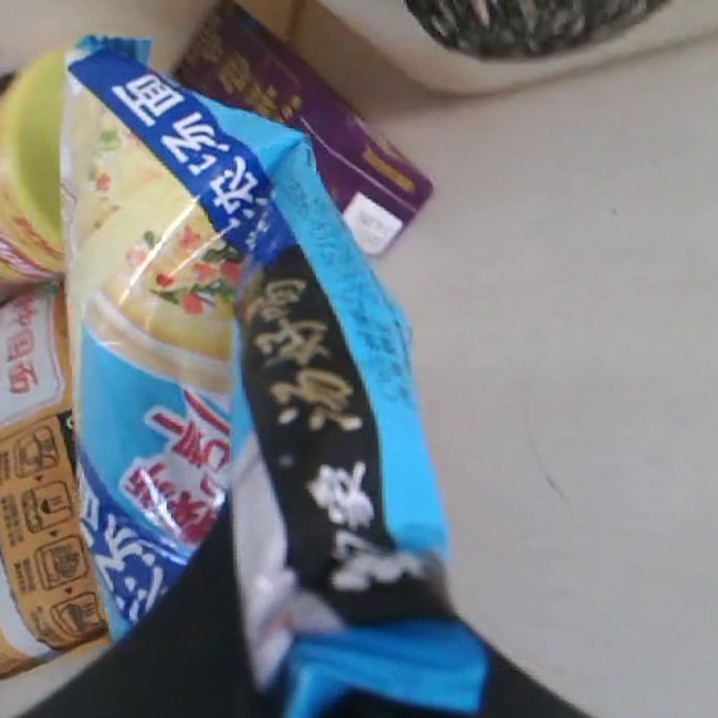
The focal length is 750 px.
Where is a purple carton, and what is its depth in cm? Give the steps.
Location: (237, 64)
Edge pixels: (200, 33), (406, 222)
Size in pixels = sqrt((406 - 200)^2 + (222 - 33)^2) = 280 px
Actual size: about 9.9 cm
Depth = focal length * actual size / size in pixels = 750 * 9.9 / 280 = 26.5 cm
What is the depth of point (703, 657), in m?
0.182
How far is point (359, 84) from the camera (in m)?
0.291
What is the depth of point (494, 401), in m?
0.228
